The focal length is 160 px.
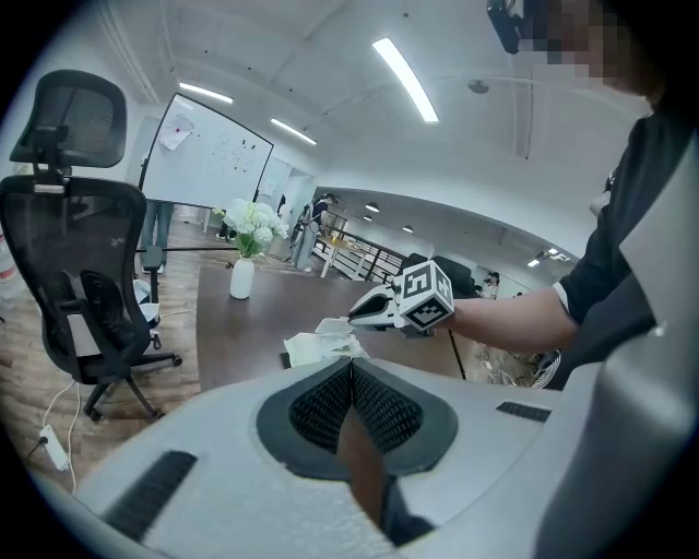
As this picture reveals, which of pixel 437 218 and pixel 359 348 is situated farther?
pixel 437 218

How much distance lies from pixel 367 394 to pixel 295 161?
5.871m

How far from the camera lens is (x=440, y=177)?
2.541 meters

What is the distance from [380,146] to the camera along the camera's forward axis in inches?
131.70

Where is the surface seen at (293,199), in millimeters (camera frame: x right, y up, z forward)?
(-1860, 2537, 5060)

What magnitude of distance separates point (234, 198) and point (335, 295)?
1.726m

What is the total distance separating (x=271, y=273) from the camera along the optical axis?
2.315 ft

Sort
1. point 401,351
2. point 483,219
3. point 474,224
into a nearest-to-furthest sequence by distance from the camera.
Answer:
point 401,351 → point 483,219 → point 474,224

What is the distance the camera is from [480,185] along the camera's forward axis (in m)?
2.102

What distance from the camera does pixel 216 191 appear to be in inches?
51.45

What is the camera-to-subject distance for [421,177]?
110.20 inches

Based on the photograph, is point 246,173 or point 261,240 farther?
point 246,173

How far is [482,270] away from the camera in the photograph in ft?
11.265

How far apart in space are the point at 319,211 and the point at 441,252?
3.217 meters

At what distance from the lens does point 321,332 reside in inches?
14.29

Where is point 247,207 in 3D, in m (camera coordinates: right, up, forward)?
(-0.241, 0.160, 0.340)

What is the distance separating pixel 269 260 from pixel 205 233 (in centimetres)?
187.9

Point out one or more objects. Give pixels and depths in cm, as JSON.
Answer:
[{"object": "pack", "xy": [321, 345], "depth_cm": 32.5}]
